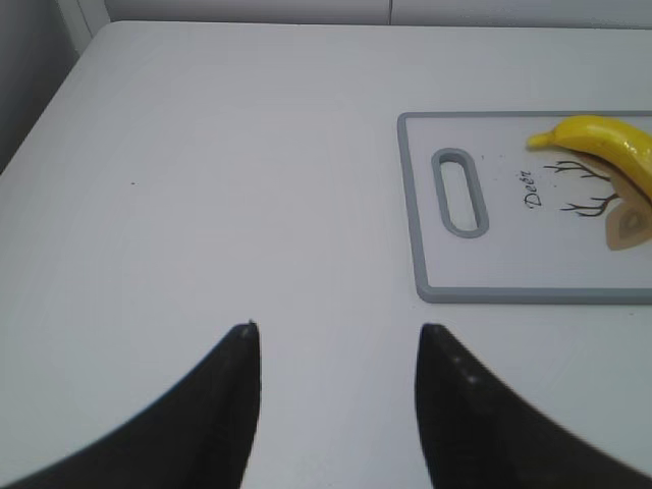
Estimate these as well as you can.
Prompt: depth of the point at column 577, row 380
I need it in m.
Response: 0.347 m

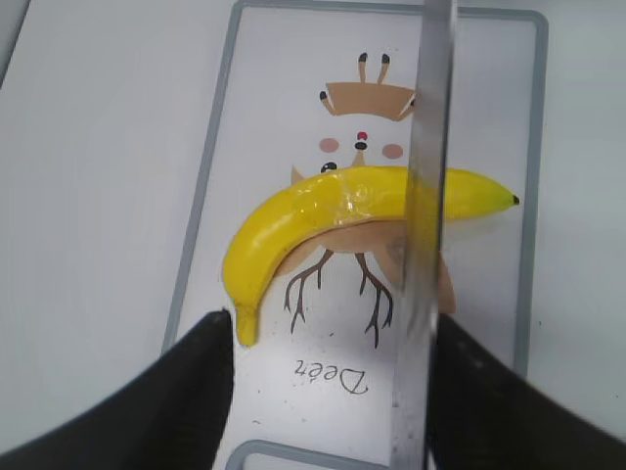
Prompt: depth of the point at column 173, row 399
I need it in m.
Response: 0.078 m

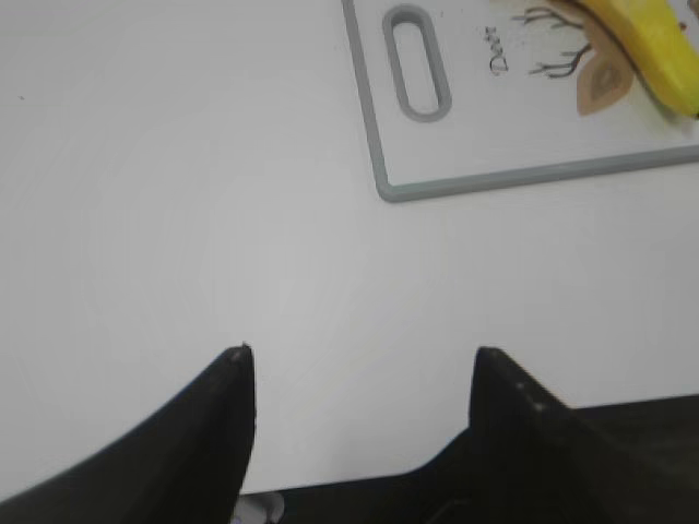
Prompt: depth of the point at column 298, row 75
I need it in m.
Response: 0.418 m

